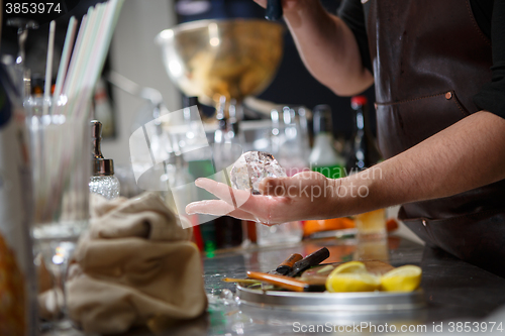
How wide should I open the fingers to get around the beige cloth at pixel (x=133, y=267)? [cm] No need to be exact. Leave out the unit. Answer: 15
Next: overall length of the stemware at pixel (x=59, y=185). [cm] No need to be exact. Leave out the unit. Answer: 22
